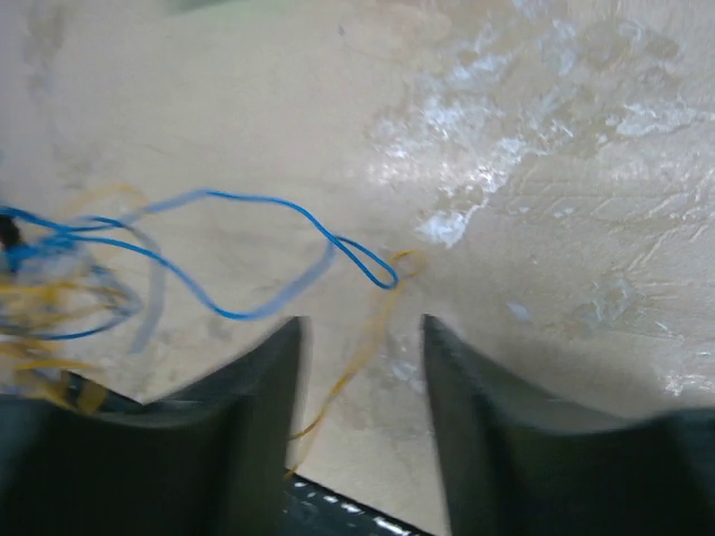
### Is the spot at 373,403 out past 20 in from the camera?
No.

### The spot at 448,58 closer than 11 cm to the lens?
No.

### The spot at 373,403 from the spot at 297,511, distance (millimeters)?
Close to 83 mm.

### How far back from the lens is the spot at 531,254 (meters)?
It's roughly 0.175 m from the lens.

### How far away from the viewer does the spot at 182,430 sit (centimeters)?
I'd say 5.3 cm.

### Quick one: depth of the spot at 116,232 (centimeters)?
That's 33.8 cm.

